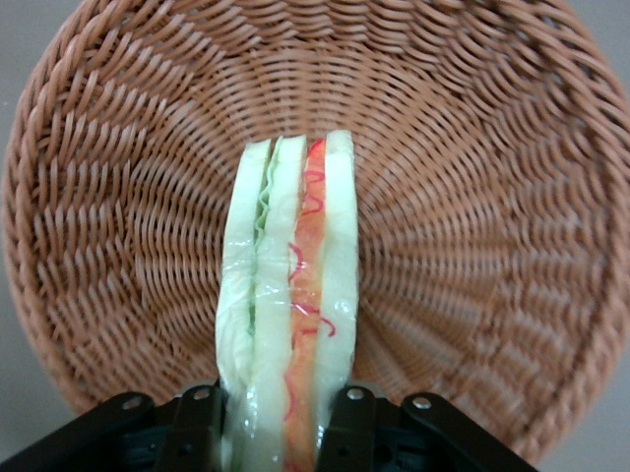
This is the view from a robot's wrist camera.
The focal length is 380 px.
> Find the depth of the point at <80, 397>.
~199 mm.
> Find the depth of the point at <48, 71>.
~164 mm.
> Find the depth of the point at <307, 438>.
~118 mm.
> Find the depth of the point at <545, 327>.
~193 mm.
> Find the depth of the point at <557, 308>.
~187 mm.
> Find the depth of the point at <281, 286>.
~137 mm.
